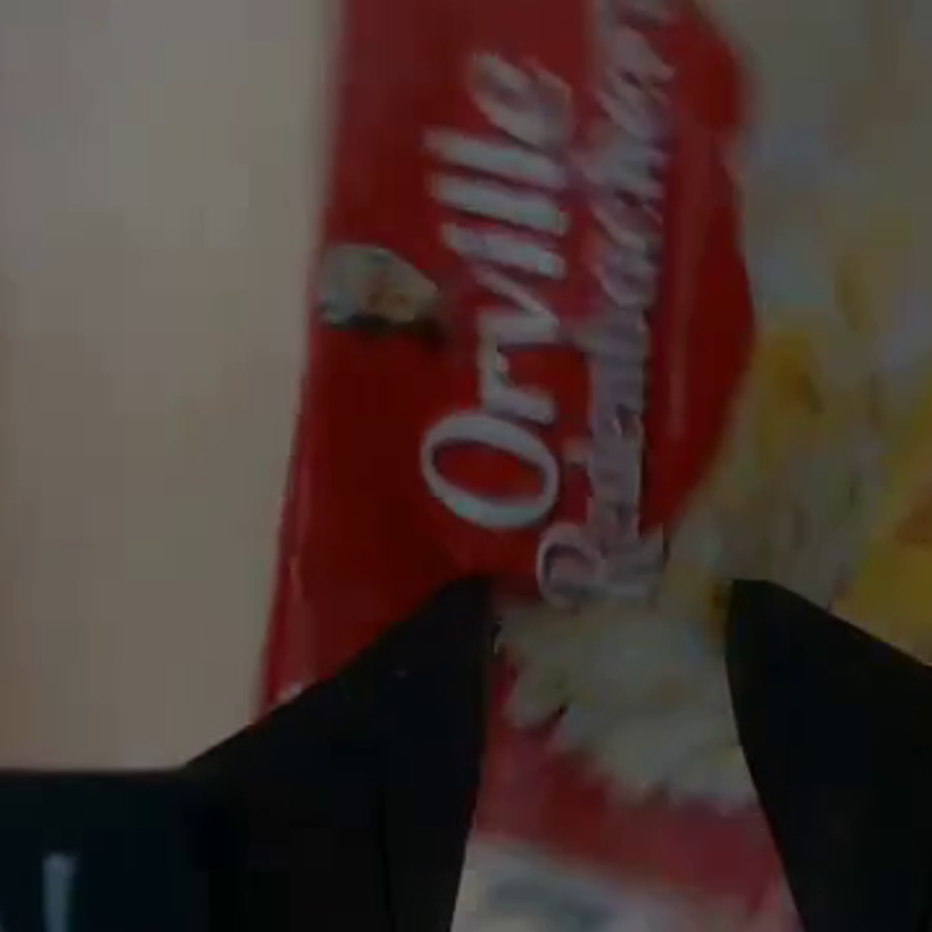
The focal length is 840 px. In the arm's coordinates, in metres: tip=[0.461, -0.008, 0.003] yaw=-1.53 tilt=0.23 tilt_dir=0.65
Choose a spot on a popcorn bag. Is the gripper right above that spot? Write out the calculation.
Popcorn bag: at (565, 389)
Spot straight below the gripper: (622, 620)
Offset right in the picture ≈ -0.007 m
Offset up in the picture ≈ 0.030 m
Picture right, in the arm's axes = (cos(yaw), sin(yaw)) = (cos(-1.53), sin(-1.53)) = (0.041, -0.999)
Picture up, in the arm's axes = (-sin(yaw), cos(yaw)) = (0.999, 0.041)
Move = offset right × picture right + offset up × picture up = -0.007 × (0.041, -0.999) + 0.030 × (0.999, 0.041) = (0.030, 0.008) m
New position = tip + move = (0.461, -0.008) + (0.030, 0.008) = (0.491, 0.000) m
Distance to move = √(0.030² + 0.008²) = 0.031 m
Lined up (within 0.02 m)? 0.031 ≥ 0.02, so no
